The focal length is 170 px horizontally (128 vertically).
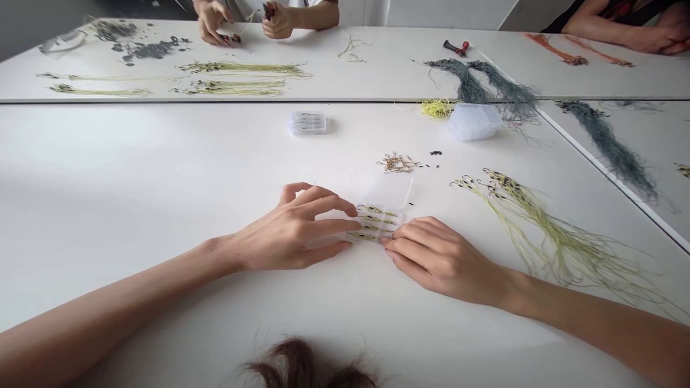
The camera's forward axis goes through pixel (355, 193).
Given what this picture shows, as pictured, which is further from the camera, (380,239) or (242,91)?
(242,91)

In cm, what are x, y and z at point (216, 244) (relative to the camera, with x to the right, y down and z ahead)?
(-13.4, 6.5, 16.4)

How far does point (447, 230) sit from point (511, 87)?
0.52 metres

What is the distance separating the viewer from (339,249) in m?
0.19

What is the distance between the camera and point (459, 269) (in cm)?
14.5

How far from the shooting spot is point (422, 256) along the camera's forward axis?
6.19 inches

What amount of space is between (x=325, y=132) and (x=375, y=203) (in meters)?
0.20

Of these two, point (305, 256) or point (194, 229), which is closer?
point (305, 256)

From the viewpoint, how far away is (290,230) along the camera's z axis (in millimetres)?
150

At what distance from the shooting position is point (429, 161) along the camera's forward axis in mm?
298

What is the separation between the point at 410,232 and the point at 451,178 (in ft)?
0.55

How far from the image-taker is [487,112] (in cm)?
29.3

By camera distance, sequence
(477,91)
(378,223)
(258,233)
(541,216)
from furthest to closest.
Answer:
(477,91) → (541,216) → (378,223) → (258,233)

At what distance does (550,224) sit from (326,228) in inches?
12.73

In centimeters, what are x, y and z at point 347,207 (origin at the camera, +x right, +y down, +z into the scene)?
(-0.9, 2.2, 20.3)

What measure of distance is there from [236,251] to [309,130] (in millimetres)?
267

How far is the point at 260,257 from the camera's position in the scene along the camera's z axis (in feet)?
0.51

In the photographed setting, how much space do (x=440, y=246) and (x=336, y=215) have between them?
0.12 meters

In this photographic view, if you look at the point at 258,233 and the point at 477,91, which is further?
the point at 477,91

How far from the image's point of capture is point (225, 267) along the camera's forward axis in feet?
0.51

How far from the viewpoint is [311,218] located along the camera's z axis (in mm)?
175

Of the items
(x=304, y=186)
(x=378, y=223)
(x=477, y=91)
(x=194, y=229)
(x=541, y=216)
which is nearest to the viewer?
(x=304, y=186)

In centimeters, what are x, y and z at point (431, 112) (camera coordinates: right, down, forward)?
(15.9, -22.6, 35.8)
